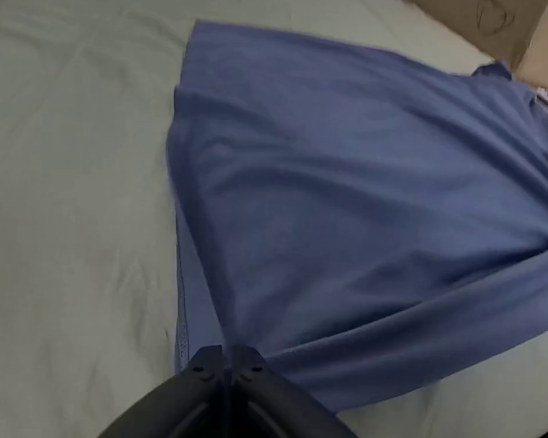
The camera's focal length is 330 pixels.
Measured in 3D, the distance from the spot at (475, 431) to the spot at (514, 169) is 270 millimetres.
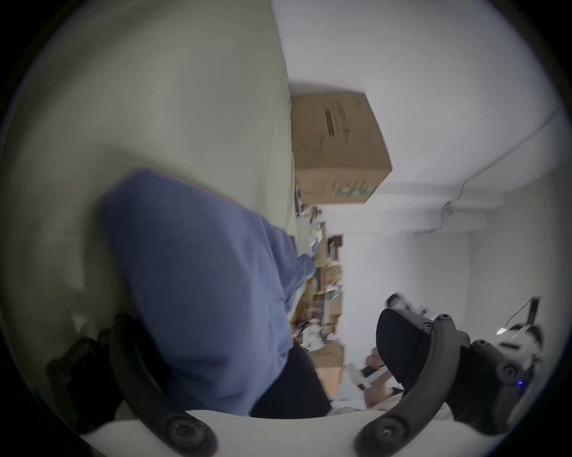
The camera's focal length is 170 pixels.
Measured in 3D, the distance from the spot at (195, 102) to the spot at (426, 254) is 4255 millimetres.
